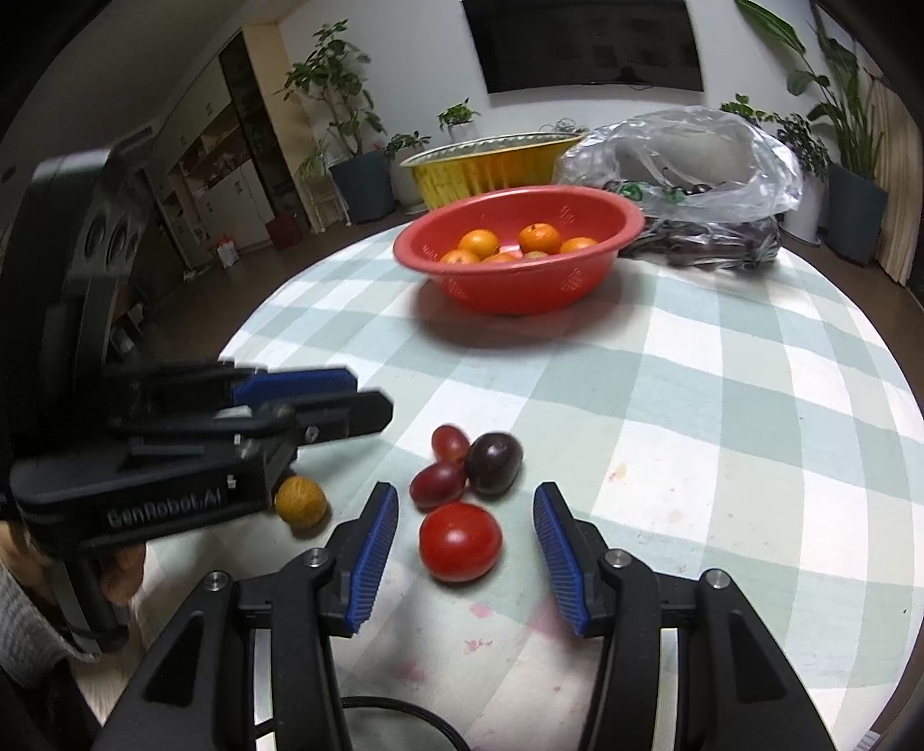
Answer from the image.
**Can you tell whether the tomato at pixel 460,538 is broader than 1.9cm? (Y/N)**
Y

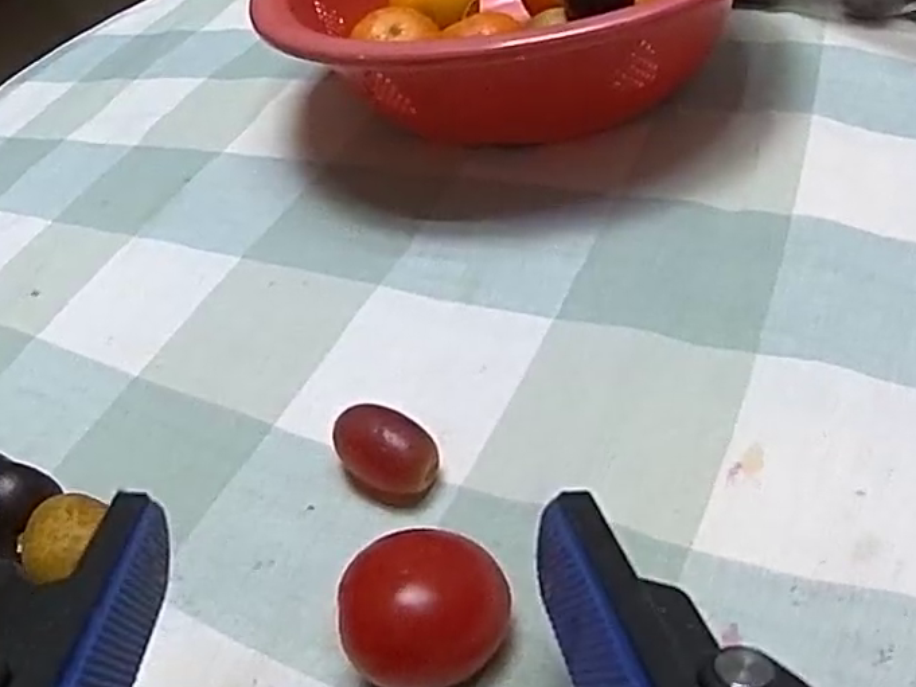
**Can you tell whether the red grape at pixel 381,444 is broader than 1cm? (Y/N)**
Y

